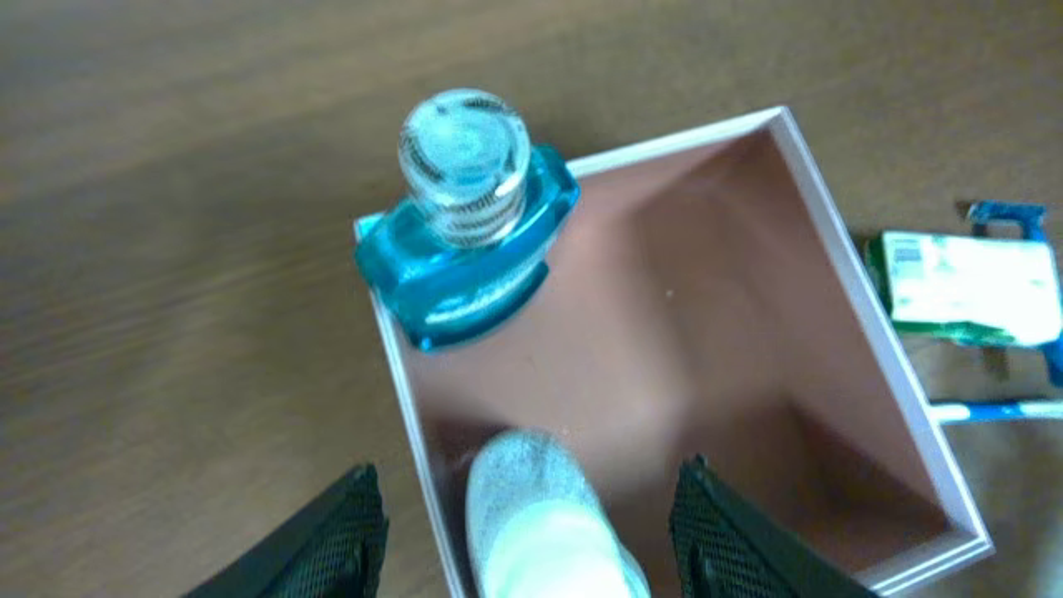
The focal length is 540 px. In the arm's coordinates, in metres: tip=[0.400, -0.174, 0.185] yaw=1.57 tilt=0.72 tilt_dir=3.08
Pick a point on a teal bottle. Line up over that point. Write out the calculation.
Teal bottle: pixel (470, 220)
Spot straight below the gripper: (509, 462)
Error right in the image ~ -0.014 m
Error up in the image ~ 0.064 m
Image right, in the arm's axes = (cos(yaw), sin(yaw)) = (cos(1.57), sin(1.57)) = (0.001, 1.000)
Image up, in the arm's axes = (-sin(yaw), cos(yaw)) = (-1.000, 0.001)
Move = error right * image right + error up * image up = -0.014 * (0.001, 1.000) + 0.064 * (-1.000, 0.001) = (-0.064, -0.014) m
Target = tip + move = (0.400, -0.174) + (-0.064, -0.014) = (0.336, -0.188) m
Length of the move = sqrt((-0.064)**2 + (-0.014)**2) = 0.066 m
Lined up before moving (within 0.02 m)? 0.066 >= 0.02, so no
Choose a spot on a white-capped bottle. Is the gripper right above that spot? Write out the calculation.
White-capped bottle: pixel (535, 529)
Spot straight below the gripper: (509, 462)
Error right in the image ~ 0.006 m
Error up in the image ~ -0.016 m
Image right, in the arm's axes = (cos(yaw), sin(yaw)) = (cos(1.57), sin(1.57)) = (0.001, 1.000)
Image up, in the arm's axes = (-sin(yaw), cos(yaw)) = (-1.000, 0.001)
Move = error right * image right + error up * image up = 0.006 * (0.001, 1.000) + (-0.016) * (-1.000, 0.001) = (0.016, 0.006) m
Target = tip + move = (0.400, -0.174) + (0.016, 0.006) = (0.416, -0.168) m
Length of the move = sqrt(0.016**2 + 0.006**2) = 0.017 m
Lined up (within 0.02 m)? 0.017 < 0.02, so yes
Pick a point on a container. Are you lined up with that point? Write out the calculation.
Container: pixel (864, 357)
Spot straight below the gripper: (509, 462)
Error right in the image ~ 0.153 m
Error up in the image ~ 0.046 m
Image right, in the arm's axes = (cos(yaw), sin(yaw)) = (cos(1.57), sin(1.57)) = (0.001, 1.000)
Image up, in the arm's axes = (-sin(yaw), cos(yaw)) = (-1.000, 0.001)
Move = error right * image right + error up * image up = 0.153 * (0.001, 1.000) + 0.046 * (-1.000, 0.001) = (-0.046, 0.153) m
Target = tip + move = (0.400, -0.174) + (-0.046, 0.153) = (0.354, -0.021) m
Length of the move = sqrt((-0.046)**2 + 0.153**2) = 0.160 m
Lined up (within 0.02 m)? 0.160 >= 0.02, so no
